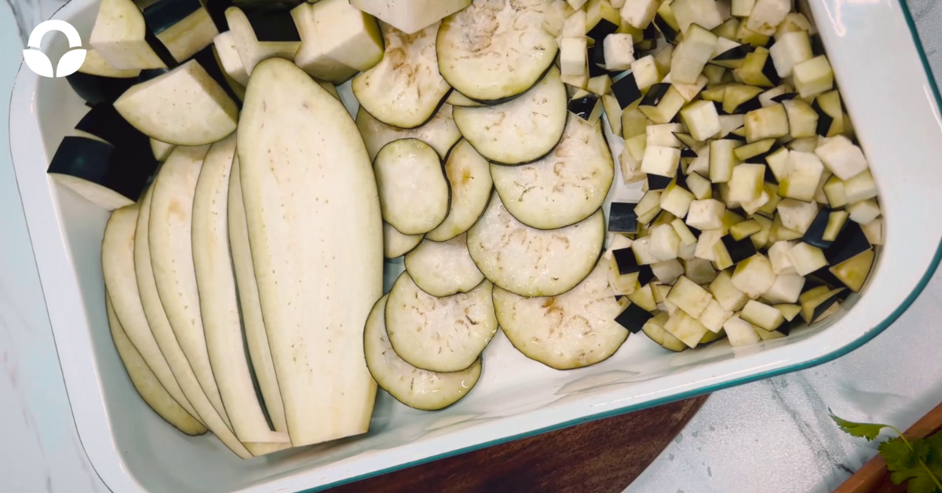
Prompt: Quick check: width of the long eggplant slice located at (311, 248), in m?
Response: 0.065m

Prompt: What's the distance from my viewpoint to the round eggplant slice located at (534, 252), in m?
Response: 0.363m

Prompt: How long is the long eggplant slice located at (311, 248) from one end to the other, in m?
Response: 0.190m

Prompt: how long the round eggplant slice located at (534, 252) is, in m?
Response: 0.066m

